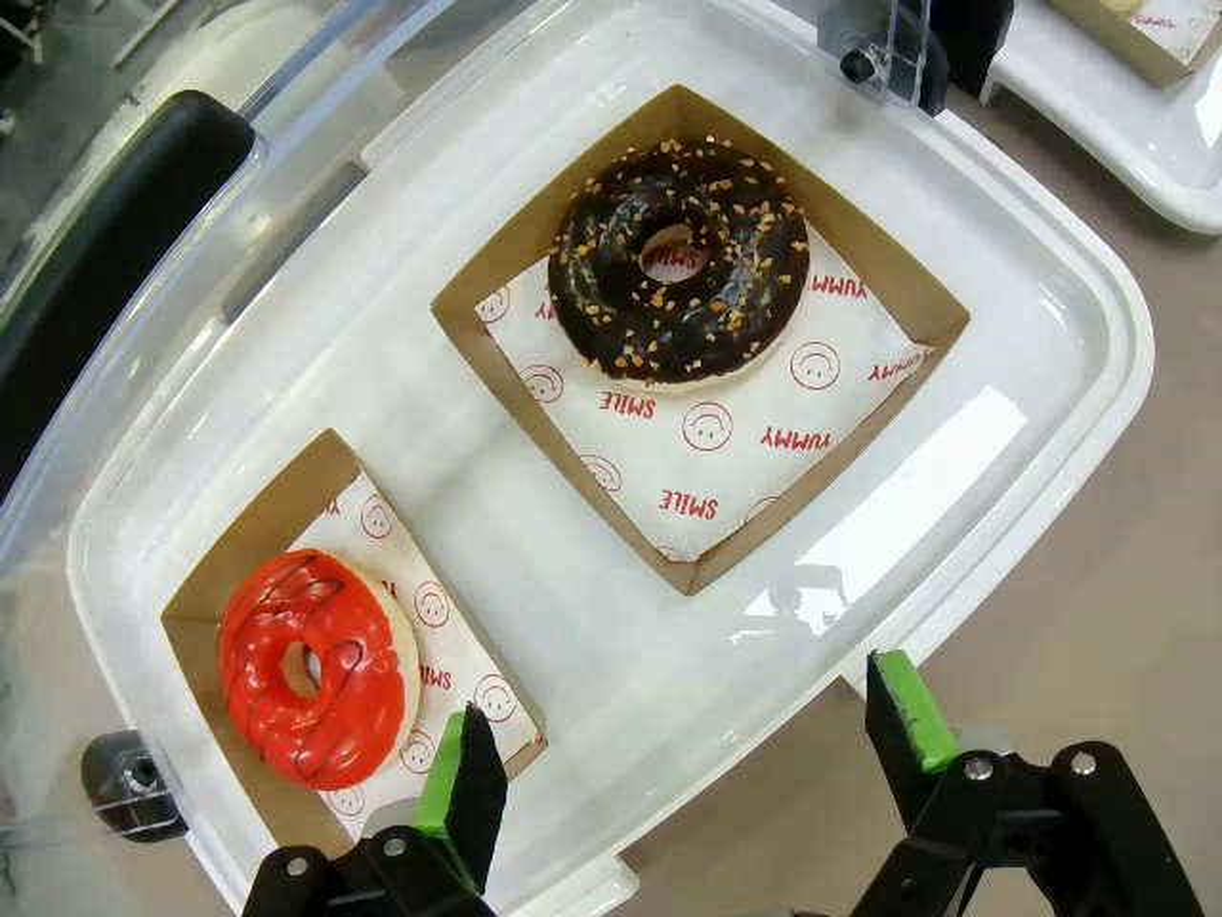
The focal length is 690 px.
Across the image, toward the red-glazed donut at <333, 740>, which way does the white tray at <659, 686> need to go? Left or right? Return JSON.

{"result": "left"}

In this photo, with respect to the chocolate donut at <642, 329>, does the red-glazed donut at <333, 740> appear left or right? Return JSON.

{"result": "left"}

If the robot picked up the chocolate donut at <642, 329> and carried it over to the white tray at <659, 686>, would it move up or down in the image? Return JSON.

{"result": "down"}

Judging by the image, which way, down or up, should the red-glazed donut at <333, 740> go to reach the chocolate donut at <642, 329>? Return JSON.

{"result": "up"}

